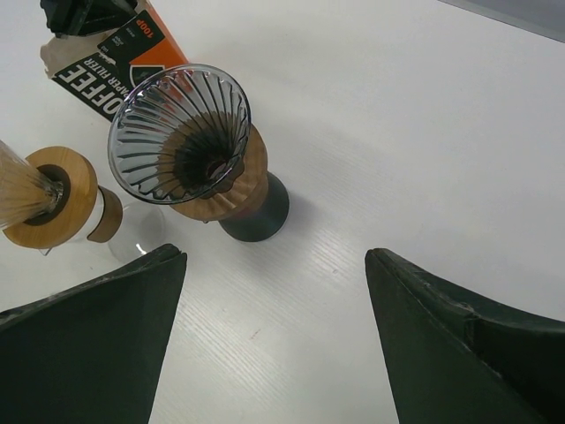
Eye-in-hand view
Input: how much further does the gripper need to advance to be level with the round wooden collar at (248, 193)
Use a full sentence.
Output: Counting only the direction the gripper points, the round wooden collar at (248, 193) is ahead of the jaw tips by 0.110 metres.
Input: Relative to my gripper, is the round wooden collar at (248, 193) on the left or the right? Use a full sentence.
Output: The side of the gripper that the round wooden collar at (248, 193) is on is the left.
